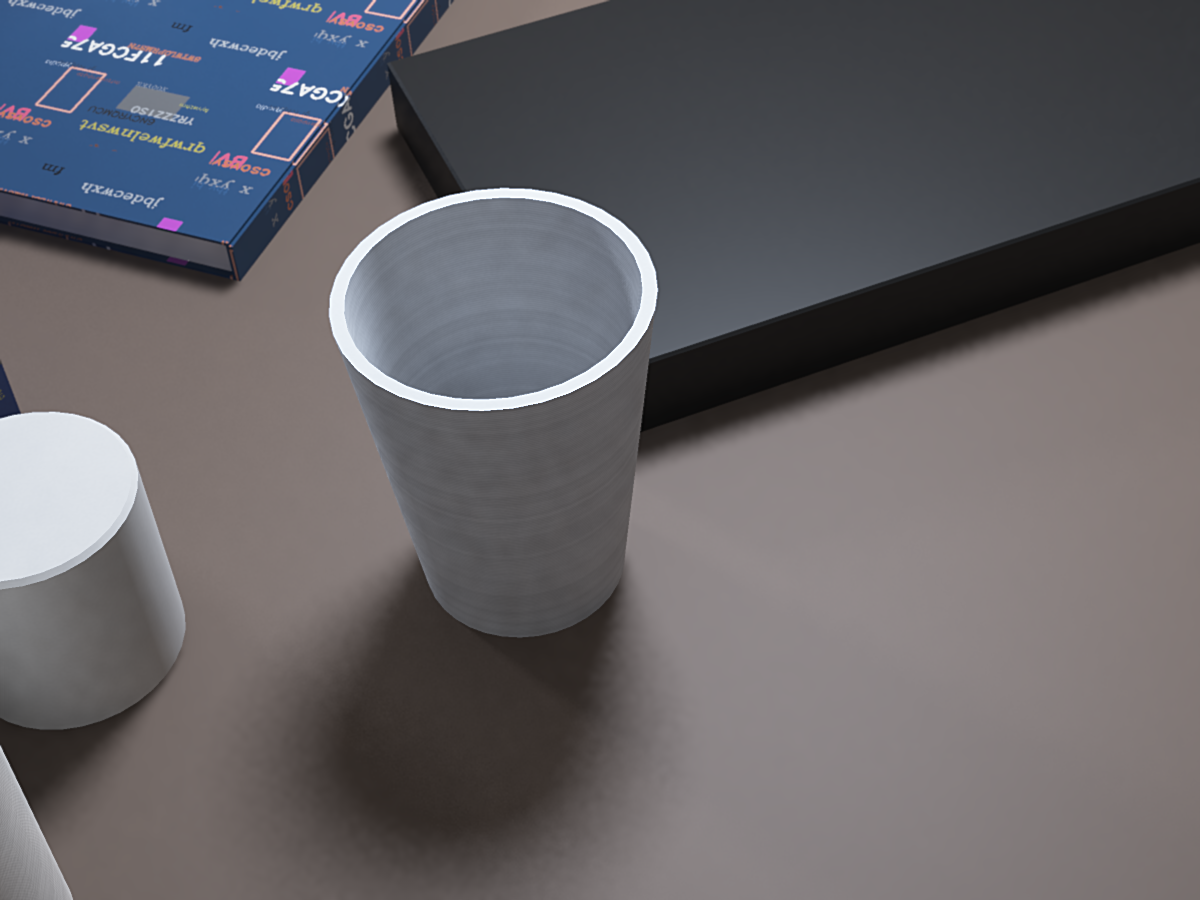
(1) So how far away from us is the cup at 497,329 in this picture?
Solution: 43.7 centimetres
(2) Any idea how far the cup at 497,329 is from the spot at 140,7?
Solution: 22.7 centimetres
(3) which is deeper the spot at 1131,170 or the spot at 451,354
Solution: the spot at 1131,170
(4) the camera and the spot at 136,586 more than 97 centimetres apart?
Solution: nope
